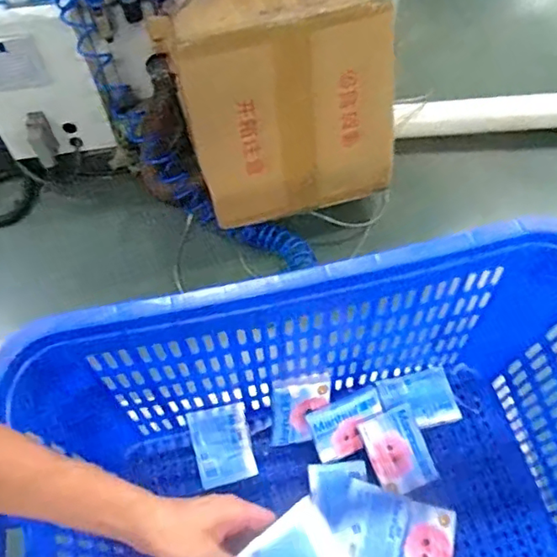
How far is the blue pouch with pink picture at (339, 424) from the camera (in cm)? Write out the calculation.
Endpoints: (312, 439), (382, 407)
Actual size: about 11.9 cm
Size in pixels = sqrt((382 - 312)^2 + (439 - 407)^2) = 77 px
Focal length: about 560 px
Depth = focal length * actual size / size in pixels = 560 * 11.9 / 77 = 86.5 cm
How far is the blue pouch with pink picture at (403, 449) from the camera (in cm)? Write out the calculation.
Endpoints: (380, 413), (413, 490)
Actual size: about 12.6 cm
Size in pixels = sqrt((413 - 380)^2 + (490 - 413)^2) = 84 px
Depth = focal length * actual size / size in pixels = 560 * 12.6 / 84 = 84.0 cm
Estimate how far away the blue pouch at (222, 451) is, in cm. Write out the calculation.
Endpoints: (212, 408), (231, 484)
Actual size: about 12.1 cm
Size in pixels = sqrt((231 - 212)^2 + (484 - 408)^2) = 78 px
Depth = focal length * actual size / size in pixels = 560 * 12.1 / 78 = 86.9 cm
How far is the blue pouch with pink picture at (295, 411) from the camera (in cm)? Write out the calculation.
Endpoints: (302, 375), (301, 443)
Actual size: about 10.3 cm
Size in pixels = sqrt((302 - 301)^2 + (443 - 375)^2) = 68 px
Depth = focal length * actual size / size in pixels = 560 * 10.3 / 68 = 84.8 cm
